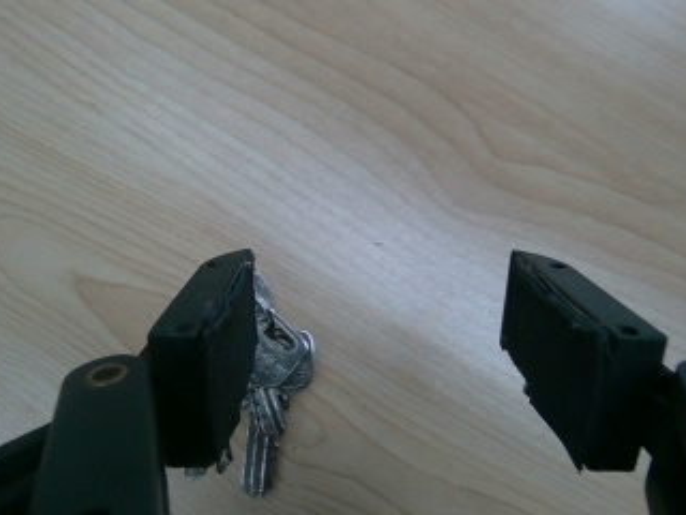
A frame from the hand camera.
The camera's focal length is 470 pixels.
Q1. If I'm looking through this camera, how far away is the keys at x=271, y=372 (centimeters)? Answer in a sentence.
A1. In this image, the depth of the keys at x=271, y=372 is roughly 15.2 centimeters.

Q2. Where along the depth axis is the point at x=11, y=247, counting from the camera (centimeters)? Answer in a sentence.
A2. Seen from the camera, the point at x=11, y=247 lies at a depth of 16.5 centimeters.

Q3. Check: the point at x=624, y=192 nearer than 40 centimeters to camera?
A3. Yes.

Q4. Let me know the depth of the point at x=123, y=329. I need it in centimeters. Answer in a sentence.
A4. The camera is separated from the point at x=123, y=329 by 15.8 centimeters.

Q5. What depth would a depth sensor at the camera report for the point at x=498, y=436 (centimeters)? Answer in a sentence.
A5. The picture puts the point at x=498, y=436 at a depth of 15.2 centimeters.

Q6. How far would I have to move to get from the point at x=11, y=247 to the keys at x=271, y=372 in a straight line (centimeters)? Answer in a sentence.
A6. The Euclidean distance from the point at x=11, y=247 to the keys at x=271, y=372 measures 10.4 centimeters.

